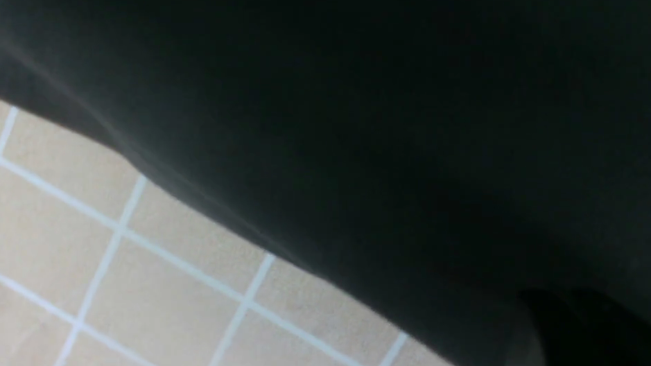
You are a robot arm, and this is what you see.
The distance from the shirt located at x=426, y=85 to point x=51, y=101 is 4.5 inches.
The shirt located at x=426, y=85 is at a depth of 6.6 inches.
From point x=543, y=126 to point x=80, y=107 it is 5.3 inches.
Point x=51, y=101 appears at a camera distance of 7.7 inches.
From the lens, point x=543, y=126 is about 6.5 inches away.
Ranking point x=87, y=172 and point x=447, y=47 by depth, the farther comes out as point x=87, y=172.
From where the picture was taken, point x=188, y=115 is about 6.8 inches away.
